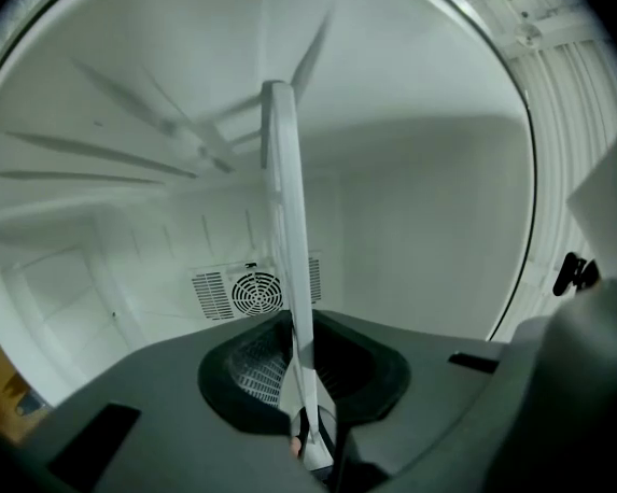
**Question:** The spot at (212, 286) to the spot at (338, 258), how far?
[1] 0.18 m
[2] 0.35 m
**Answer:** [1] 0.18 m

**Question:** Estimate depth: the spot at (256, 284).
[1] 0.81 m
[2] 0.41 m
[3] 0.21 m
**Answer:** [3] 0.21 m

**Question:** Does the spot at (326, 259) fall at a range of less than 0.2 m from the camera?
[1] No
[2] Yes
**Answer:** [1] No

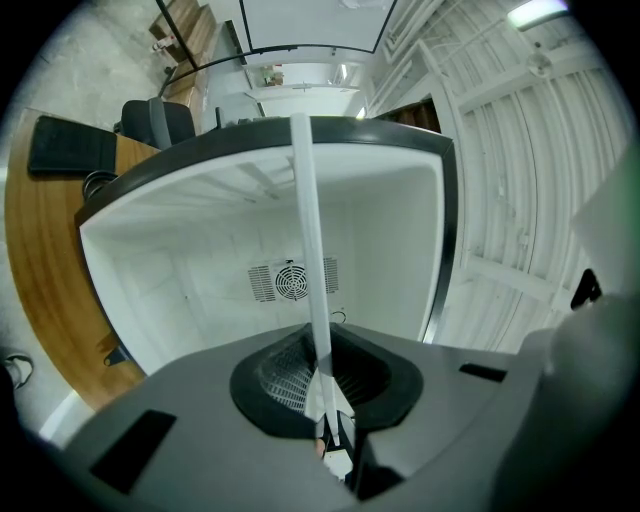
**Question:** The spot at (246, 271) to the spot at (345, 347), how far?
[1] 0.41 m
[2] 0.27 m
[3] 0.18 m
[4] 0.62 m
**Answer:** [2] 0.27 m

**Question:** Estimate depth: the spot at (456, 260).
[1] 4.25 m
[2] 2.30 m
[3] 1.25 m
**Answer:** [3] 1.25 m

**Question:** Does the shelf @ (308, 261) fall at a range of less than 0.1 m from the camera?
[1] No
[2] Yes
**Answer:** [2] Yes

